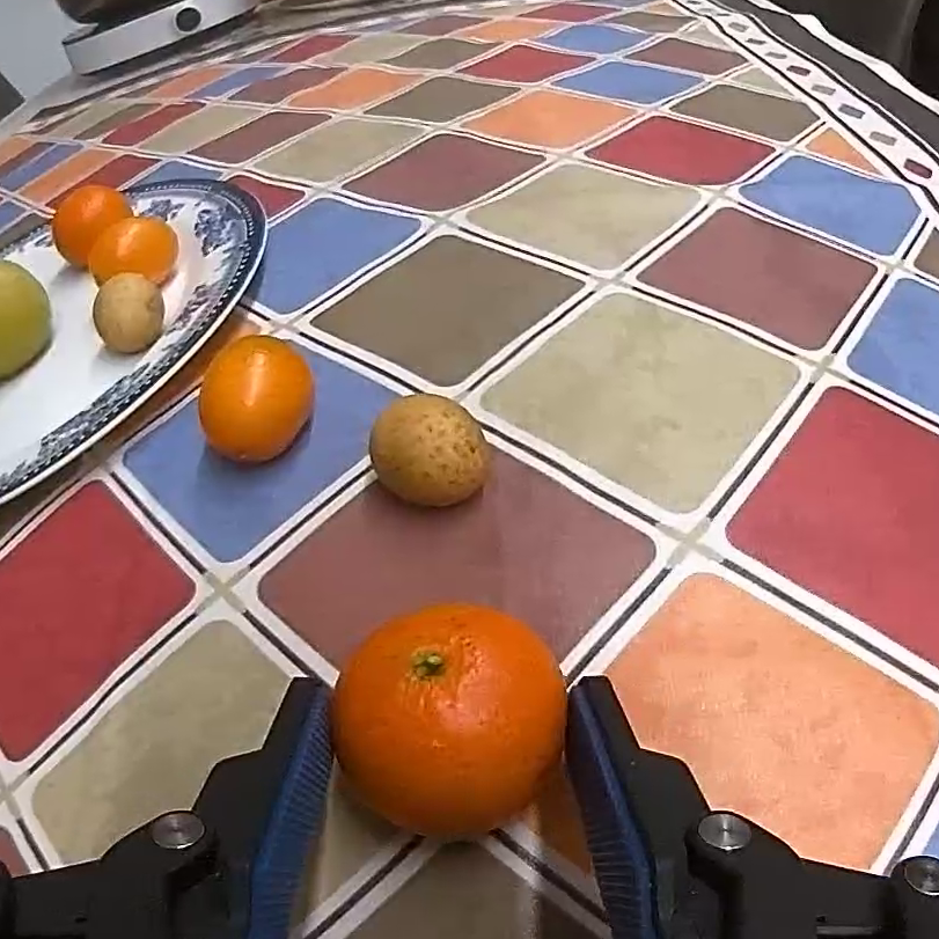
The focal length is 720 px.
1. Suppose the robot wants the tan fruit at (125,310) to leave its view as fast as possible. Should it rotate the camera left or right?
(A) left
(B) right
B
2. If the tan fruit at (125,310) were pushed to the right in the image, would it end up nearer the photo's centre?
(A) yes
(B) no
A
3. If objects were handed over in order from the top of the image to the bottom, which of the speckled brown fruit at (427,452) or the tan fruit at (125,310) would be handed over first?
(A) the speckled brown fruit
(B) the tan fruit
B
